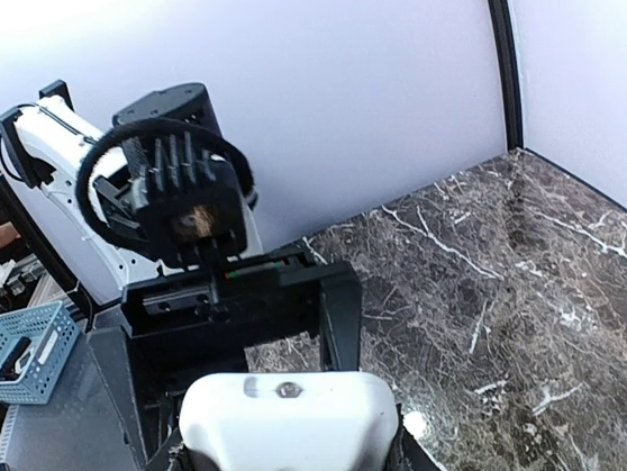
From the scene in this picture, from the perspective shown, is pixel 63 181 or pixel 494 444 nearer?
pixel 494 444

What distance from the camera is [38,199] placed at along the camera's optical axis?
1.913 feet

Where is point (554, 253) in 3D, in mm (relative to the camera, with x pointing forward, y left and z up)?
(500, -361, -24)

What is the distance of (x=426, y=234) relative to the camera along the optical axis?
0.63m

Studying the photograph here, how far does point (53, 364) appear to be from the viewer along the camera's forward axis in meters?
0.59

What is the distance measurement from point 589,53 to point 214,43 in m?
0.62

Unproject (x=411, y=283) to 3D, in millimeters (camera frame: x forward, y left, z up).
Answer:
(551, -145, -70)

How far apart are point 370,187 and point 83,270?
605 millimetres

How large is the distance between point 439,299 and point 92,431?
0.56 metres

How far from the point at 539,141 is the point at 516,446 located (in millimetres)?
643

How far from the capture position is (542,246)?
51.9cm

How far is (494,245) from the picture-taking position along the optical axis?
1.822 ft

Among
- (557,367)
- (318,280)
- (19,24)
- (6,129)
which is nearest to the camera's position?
(318,280)

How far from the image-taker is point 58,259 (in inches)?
25.57

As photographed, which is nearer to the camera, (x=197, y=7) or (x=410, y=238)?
(x=197, y=7)

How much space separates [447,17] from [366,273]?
20.20 inches

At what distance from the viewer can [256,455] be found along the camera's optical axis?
7.2cm

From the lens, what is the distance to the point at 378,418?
7.5 cm

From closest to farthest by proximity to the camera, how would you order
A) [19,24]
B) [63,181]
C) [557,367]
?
[557,367], [63,181], [19,24]

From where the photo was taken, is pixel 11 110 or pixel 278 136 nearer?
pixel 11 110

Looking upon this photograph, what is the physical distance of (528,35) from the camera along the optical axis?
609mm

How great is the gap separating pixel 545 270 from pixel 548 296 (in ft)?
0.16

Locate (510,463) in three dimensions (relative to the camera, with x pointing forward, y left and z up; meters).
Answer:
(0.306, -0.203, -0.226)
